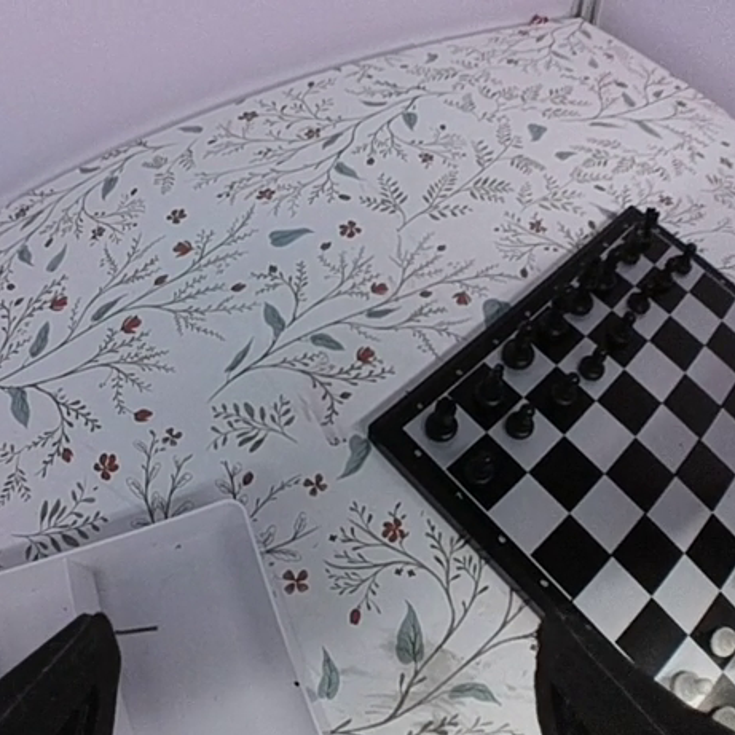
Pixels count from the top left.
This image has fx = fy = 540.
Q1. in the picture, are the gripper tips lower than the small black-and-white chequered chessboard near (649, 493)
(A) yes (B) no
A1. (A) yes

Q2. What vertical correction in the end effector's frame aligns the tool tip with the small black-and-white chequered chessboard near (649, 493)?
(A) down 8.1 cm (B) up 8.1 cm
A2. (A) down 8.1 cm

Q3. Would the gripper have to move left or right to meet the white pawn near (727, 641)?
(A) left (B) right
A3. (B) right

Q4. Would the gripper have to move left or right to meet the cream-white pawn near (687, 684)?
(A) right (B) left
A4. (A) right

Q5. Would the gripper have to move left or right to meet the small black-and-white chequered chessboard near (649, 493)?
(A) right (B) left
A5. (A) right

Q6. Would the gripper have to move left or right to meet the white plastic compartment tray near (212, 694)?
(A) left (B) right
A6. (A) left

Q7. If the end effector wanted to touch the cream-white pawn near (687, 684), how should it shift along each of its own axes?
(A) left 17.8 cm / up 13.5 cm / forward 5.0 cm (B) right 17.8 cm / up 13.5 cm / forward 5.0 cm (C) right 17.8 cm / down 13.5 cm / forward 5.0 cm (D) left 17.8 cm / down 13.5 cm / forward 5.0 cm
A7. (C) right 17.8 cm / down 13.5 cm / forward 5.0 cm

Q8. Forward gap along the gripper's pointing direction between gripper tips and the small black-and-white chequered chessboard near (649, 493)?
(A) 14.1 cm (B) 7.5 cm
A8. (A) 14.1 cm

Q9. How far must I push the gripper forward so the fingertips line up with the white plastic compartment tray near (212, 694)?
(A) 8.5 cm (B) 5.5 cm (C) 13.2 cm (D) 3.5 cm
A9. (A) 8.5 cm

